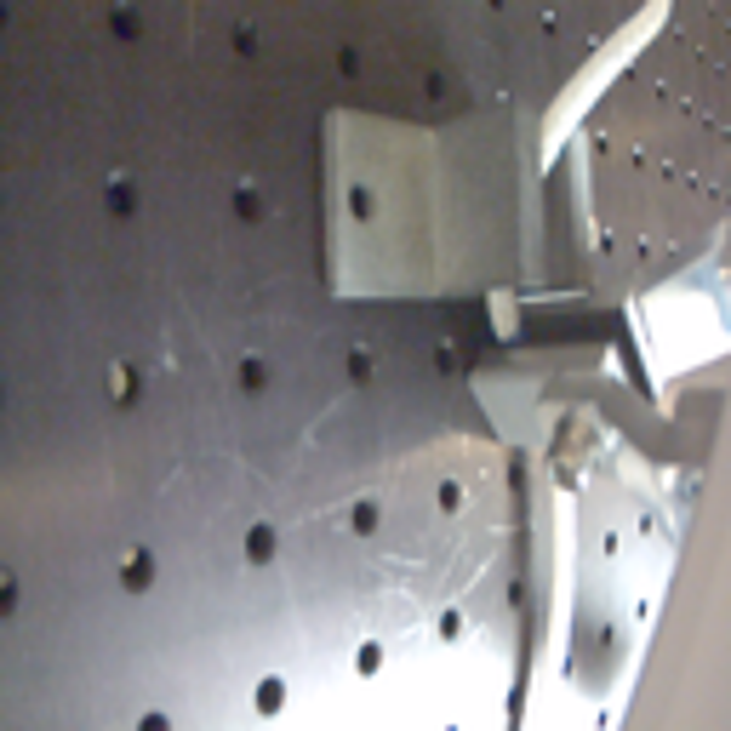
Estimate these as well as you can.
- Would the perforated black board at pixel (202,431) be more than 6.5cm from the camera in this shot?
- Yes.
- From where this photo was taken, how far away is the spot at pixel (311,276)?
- 11.7cm.
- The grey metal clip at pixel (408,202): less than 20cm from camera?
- Yes.
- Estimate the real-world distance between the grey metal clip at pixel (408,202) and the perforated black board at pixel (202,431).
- 5.7cm.
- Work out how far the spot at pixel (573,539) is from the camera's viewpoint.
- 17.1cm.
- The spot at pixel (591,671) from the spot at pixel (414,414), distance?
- 10.3cm.
